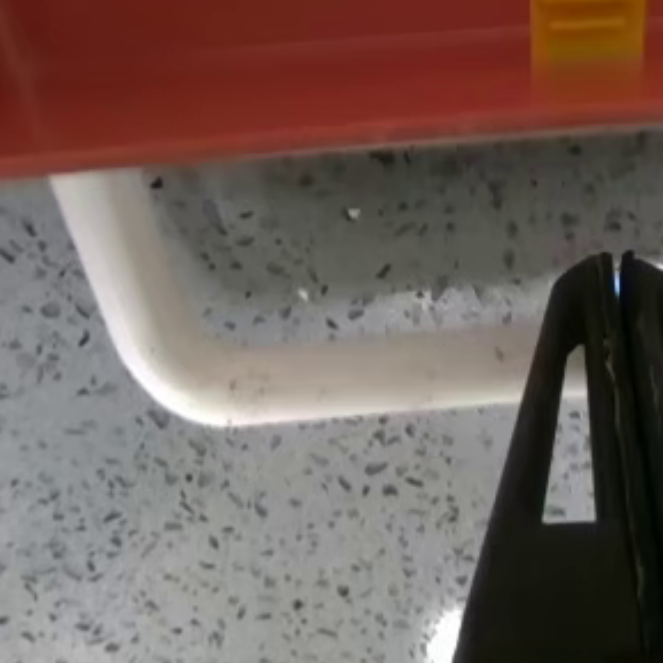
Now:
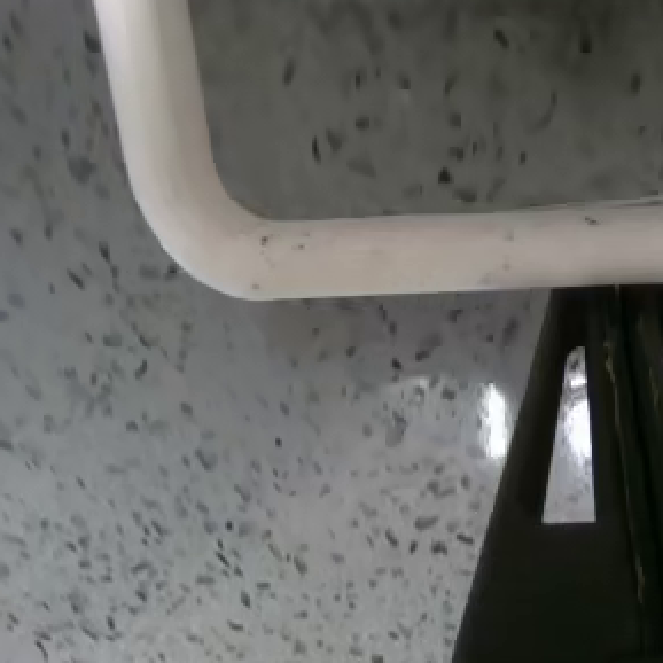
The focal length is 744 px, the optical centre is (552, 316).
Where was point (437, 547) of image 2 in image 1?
[388, 489]
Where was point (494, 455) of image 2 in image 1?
[435, 404]
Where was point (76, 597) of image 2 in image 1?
[55, 545]
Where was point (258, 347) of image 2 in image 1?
[194, 313]
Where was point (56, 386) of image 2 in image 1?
[4, 357]
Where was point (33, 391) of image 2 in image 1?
out of view
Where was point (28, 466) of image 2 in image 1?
out of view
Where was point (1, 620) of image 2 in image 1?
out of view
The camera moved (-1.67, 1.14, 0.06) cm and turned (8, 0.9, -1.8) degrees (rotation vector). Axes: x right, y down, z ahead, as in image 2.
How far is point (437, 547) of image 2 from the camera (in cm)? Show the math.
Match in image 1: (388, 489)
Lens distortion: small
Corrected for the turn = (388, 489) rotated by (-8, -0.9, 1.8) degrees = (361, 598)
Parallax in x = 361 − 437 = -76 px
Pixels from centre = 361 − 552 = -191 px
Depth = (focal length × move right − pixels from centre × move ahead) ÷ parallax = (744 × (-1.67) − (-191) × 0.06) ÷ (-76) = (-1242.48 − (-11.46)) ÷ (-76) = -1231.02 ÷ (-76) = 16.2 cm
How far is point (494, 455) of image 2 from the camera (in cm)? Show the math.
Match in image 1: (435, 404)
Lens distortion: small
Corrected for the turn = (435, 404) rotated by (-8, -0.9, 1.8) degrees = (415, 508)
Parallax in x = 415 − 494 = -79 px
Pixels from centre = 415 − 552 = -137 px
Depth = (focal length × move right − pixels from centre × move ahead) ÷ parallax = (744 × (-1.67) − (-137) × 0.06) ÷ (-79) = (-1242.48 − (-8.22)) ÷ (-79) = -1234.26 ÷ (-79) = 15.6 cm
